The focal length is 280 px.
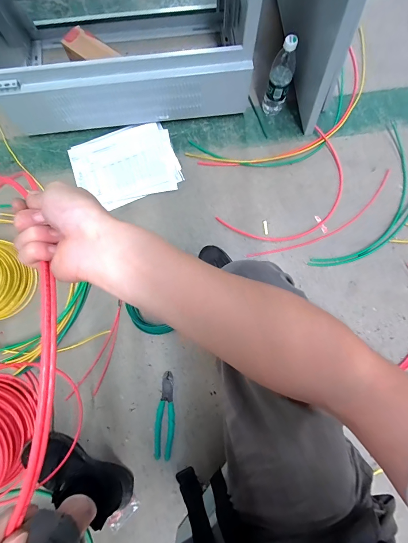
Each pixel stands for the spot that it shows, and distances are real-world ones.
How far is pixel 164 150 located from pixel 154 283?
773 millimetres

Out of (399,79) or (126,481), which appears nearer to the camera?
(126,481)

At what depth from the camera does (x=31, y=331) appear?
82.7cm

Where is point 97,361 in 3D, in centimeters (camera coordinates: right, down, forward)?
(-28.8, 24.2, 76.8)

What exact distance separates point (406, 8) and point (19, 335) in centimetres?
160.7

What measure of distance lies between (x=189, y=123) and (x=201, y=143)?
85 mm

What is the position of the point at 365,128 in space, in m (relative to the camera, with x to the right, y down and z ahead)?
(0.511, -0.452, 0.902)

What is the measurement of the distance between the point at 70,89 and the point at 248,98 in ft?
1.689

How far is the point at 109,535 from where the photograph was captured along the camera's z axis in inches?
26.23

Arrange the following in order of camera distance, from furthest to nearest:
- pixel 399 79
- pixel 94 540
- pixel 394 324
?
pixel 399 79, pixel 394 324, pixel 94 540

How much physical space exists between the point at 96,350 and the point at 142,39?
1.057 meters

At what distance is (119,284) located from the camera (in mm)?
227

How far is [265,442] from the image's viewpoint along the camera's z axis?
320 mm

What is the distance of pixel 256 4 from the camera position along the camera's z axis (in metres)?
0.622

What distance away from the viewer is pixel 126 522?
674 millimetres

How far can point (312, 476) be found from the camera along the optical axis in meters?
0.324

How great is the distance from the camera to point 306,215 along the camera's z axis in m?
0.851

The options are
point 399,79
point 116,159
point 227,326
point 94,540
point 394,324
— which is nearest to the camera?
point 227,326

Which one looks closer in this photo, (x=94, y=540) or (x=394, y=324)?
(x=94, y=540)

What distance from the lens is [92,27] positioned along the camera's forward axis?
3.158 ft

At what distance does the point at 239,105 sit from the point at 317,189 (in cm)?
35.1

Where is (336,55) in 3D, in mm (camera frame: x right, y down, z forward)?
(298, -486, 641)

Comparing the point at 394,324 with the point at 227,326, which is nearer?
the point at 227,326
